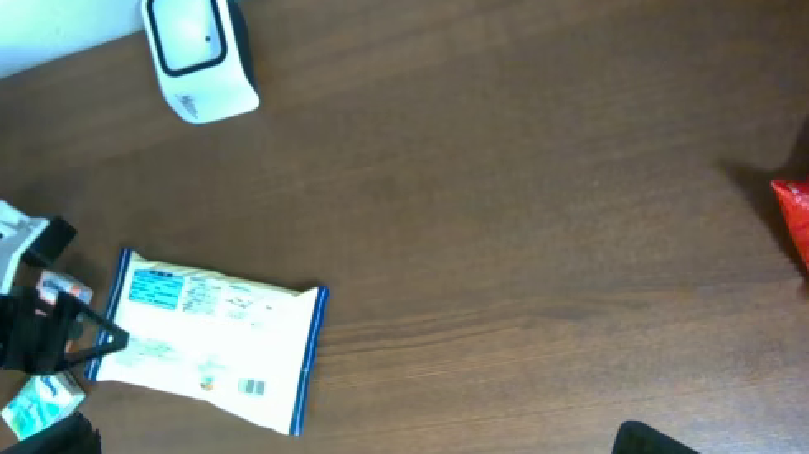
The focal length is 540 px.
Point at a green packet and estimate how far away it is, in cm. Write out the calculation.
Position in the image: (50, 395)
Endpoints: (11, 427), (73, 379)
Apparent size = √((73 − 11)² + (427 − 379)²) = 78 px
Actual size ≈ 7.8 cm
Distance = focal length × actual size / apparent size = 540 × 7.8 / 78 = 54.0 cm
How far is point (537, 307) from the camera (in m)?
0.473
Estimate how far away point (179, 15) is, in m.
0.524
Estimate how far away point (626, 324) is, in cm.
45.4
